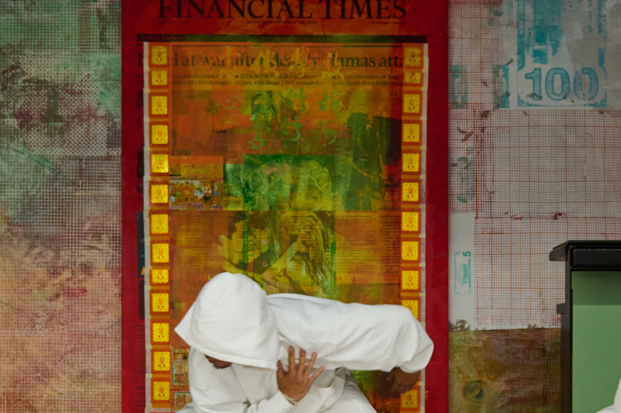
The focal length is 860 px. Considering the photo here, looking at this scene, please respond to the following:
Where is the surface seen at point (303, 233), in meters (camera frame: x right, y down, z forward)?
(-0.03, 0.15, 4.58)

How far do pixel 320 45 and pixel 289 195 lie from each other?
2.69ft

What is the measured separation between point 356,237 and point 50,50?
1.91 metres

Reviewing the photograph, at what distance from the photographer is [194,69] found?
472 cm

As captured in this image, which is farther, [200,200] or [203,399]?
[200,200]

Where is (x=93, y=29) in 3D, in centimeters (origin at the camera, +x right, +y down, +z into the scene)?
(-115, -93, 482)

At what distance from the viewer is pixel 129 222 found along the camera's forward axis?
15.2 feet

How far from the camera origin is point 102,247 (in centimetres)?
468

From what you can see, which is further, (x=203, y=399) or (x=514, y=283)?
(x=514, y=283)

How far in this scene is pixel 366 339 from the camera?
2.95 m

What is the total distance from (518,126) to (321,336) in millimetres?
2170

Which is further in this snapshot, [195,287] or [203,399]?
[195,287]

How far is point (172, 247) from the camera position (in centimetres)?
462

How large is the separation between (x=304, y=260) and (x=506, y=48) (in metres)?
1.57

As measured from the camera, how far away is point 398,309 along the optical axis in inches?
119

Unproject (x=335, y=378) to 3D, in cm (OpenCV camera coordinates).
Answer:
(9, 63, 311)

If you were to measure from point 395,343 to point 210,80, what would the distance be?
2.23 meters

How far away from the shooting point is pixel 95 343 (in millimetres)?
4623

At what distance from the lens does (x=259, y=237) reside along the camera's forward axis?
458 centimetres

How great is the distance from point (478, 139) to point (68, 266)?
2285mm

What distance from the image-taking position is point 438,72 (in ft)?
15.2
